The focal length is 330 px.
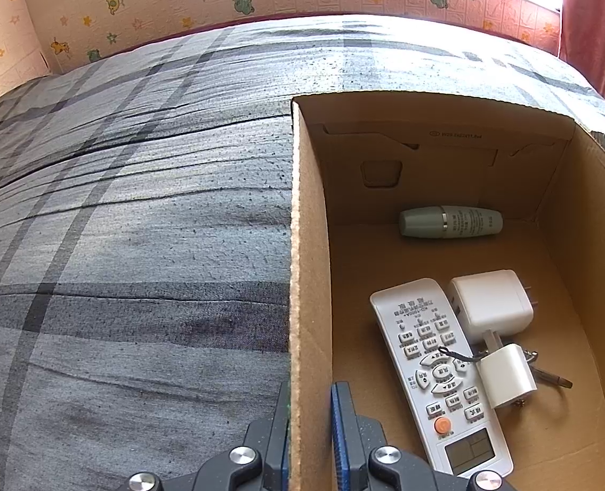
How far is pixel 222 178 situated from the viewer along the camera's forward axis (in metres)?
0.320

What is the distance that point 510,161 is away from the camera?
0.213 m

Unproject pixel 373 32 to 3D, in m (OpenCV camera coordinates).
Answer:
(0.150, -0.485, 0.611)

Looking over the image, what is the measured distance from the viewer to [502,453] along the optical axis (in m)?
0.128

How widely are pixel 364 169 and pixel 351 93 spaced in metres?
0.059

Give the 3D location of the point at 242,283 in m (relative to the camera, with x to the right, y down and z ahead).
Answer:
(-0.043, 0.027, 0.234)

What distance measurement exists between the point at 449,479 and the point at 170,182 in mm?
347

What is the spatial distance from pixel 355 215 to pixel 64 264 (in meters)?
0.282

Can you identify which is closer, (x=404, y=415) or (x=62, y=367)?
(x=404, y=415)

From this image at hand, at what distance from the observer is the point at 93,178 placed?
364mm

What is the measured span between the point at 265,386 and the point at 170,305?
3.85 inches

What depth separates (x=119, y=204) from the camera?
12.56 inches

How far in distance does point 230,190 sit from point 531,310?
269 mm

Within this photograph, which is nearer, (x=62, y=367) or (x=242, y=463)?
(x=242, y=463)

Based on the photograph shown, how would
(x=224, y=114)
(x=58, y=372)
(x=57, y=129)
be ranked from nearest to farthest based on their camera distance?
(x=58, y=372) < (x=224, y=114) < (x=57, y=129)

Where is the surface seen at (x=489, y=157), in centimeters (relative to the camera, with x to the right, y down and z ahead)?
(13.7, -7.2, 21.4)

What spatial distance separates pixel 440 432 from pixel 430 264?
0.123m

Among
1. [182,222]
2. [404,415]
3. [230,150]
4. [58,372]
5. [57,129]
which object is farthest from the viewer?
[57,129]

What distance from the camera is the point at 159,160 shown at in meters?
0.364

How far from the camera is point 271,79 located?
47.7cm

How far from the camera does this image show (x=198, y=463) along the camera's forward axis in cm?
15.2

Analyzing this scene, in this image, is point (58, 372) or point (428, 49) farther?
point (428, 49)

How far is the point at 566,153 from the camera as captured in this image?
0.194m
